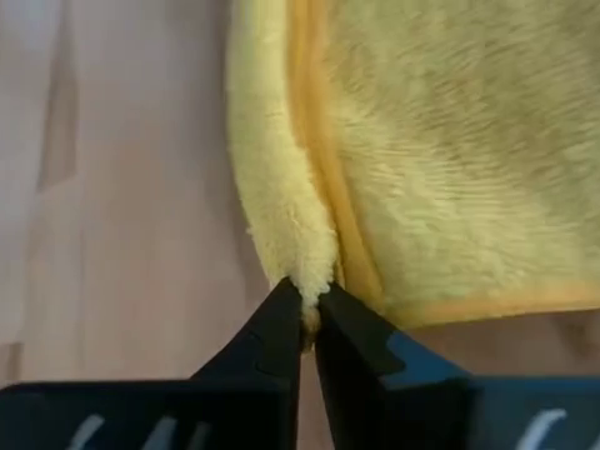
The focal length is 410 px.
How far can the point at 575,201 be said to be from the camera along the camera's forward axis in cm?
9.2

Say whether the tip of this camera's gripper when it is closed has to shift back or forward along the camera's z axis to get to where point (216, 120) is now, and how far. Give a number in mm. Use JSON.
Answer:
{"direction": "forward", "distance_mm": 28}

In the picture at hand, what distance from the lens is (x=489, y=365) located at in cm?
9.4

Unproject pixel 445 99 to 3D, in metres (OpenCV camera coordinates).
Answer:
(0.037, -0.032, 0.107)

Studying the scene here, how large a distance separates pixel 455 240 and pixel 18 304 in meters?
0.184

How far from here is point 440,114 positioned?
107 millimetres

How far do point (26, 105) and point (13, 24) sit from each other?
58 millimetres

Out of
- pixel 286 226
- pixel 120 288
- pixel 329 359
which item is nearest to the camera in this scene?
pixel 329 359

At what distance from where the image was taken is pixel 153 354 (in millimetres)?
136

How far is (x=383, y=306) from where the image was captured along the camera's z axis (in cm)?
10.2

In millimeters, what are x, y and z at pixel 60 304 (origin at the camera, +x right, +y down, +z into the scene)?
(-100, 33, 161)

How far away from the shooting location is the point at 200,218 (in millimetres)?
135

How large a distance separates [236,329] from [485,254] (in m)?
0.072

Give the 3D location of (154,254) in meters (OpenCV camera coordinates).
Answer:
(-0.052, 0.011, 0.142)

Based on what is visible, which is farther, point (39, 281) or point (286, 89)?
point (39, 281)

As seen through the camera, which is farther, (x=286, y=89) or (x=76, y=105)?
(x=76, y=105)

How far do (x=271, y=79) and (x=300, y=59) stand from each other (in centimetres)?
1.1

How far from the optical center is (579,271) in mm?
89

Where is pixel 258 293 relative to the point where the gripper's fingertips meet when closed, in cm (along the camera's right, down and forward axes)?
(-1.4, 0.2, 1.2)

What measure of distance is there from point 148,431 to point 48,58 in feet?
0.709

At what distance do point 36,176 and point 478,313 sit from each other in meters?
0.190

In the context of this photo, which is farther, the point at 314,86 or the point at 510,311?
the point at 314,86

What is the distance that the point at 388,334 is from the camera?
7.4 cm

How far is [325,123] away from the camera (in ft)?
0.396

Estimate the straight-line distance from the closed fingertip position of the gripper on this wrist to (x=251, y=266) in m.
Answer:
0.022

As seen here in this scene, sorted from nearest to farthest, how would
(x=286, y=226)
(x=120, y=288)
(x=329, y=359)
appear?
(x=329, y=359)
(x=286, y=226)
(x=120, y=288)

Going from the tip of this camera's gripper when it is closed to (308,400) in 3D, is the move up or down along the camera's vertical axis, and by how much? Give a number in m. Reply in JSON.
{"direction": "down", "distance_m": 0.029}
